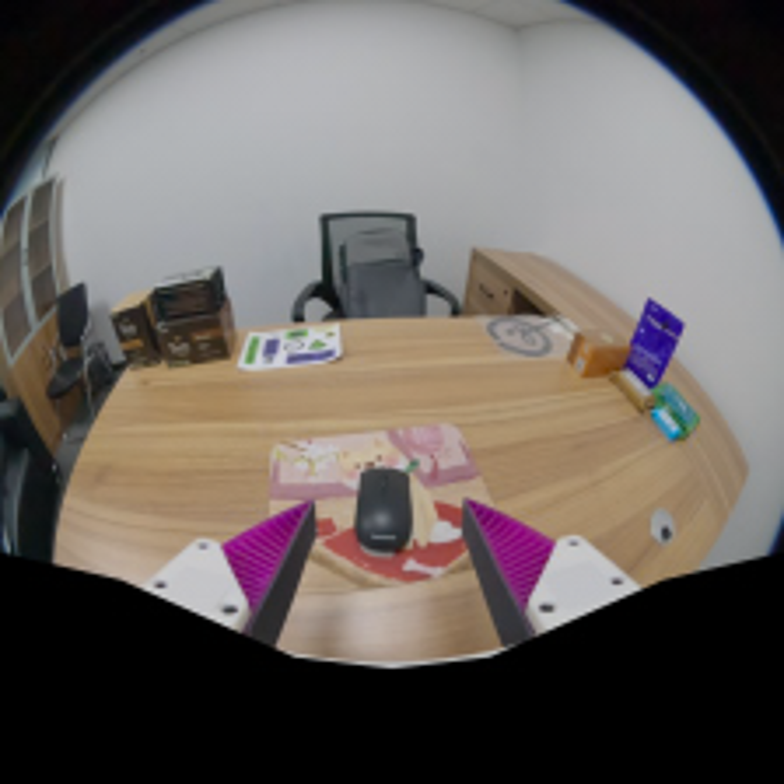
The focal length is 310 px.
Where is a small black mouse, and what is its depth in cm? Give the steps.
Position in the image: (383, 519)
Opposite edges: (358, 512), (411, 512)
Apparent span = 411 - 358 = 53 px
Actual span ~ 5.3 cm
Distance from the camera = focal length * actual span / apparent span = 310 * 5.3 / 53 = 31.0 cm
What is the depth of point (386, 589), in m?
0.26
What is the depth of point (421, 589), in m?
0.26
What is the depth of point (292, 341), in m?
0.58
